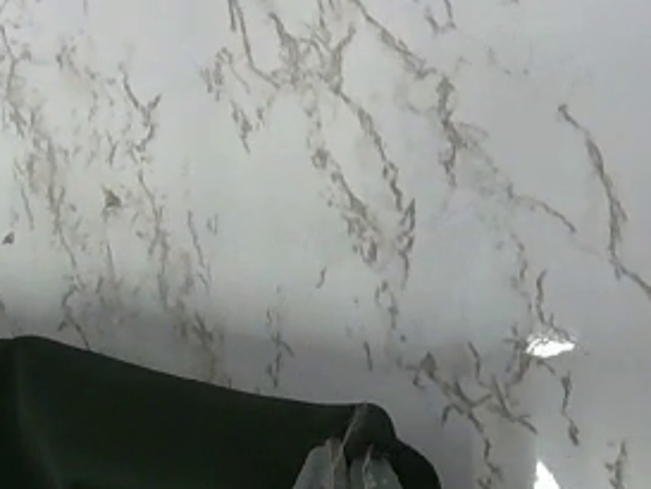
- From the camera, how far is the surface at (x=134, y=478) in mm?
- 192 mm
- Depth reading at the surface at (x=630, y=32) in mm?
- 152 mm
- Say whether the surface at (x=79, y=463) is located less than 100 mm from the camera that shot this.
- no
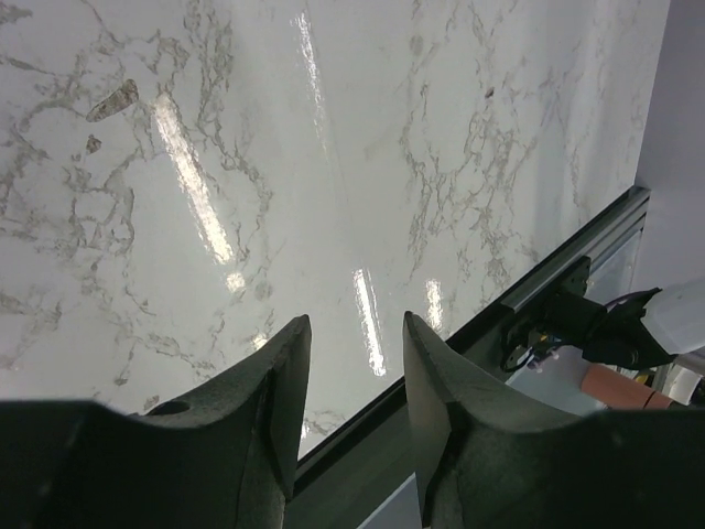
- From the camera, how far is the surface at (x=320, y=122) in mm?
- 264 mm
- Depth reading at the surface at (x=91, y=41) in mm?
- 180 mm
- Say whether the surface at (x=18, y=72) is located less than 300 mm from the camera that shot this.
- yes
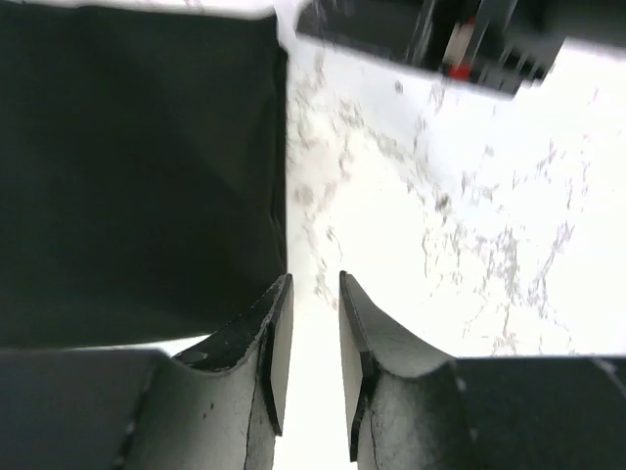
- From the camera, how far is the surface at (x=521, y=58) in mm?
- 135 mm
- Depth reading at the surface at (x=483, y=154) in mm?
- 267 mm
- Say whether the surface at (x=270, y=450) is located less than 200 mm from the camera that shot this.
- yes
